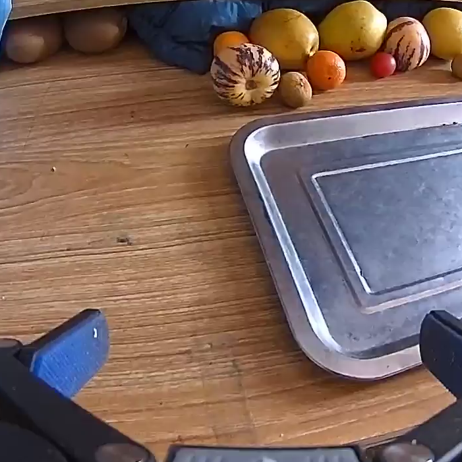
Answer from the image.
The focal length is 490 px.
In an unmirrored copy of the camera image, which side of the striped yellow melon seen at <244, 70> would the orange seen at <324, 67> appear on: right or left?
Right.
Which side of the striped yellow melon would I tap, right or left as seen in the image, to move it farther from the orange seen at <324, 67>?
Right.
